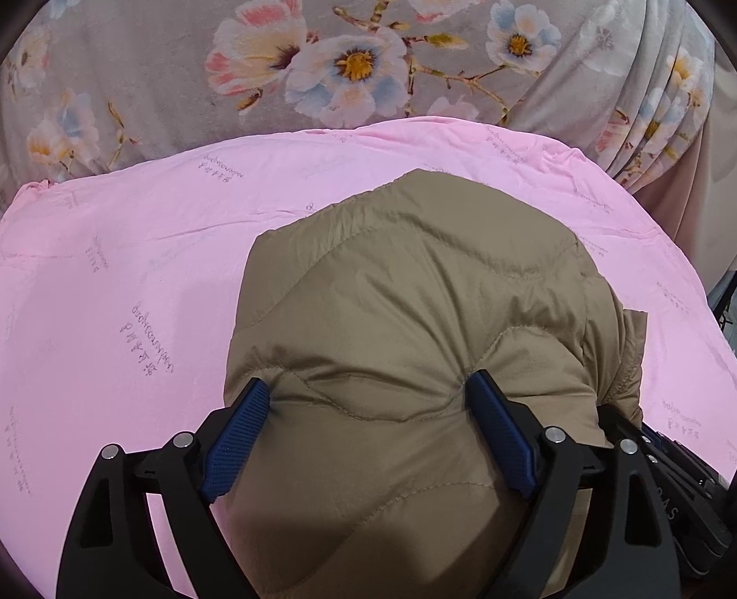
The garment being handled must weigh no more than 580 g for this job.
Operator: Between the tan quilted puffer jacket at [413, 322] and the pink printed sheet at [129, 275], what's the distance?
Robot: 30.7 cm
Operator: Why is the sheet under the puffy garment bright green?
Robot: The sheet under it is actually pink, not green.
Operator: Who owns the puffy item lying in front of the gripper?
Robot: Can't tell from the photo.
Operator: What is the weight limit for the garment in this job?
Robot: 580 g
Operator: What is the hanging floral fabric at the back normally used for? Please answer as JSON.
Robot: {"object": "floral fabric", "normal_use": "covering a window or wall as a curtain or drape"}
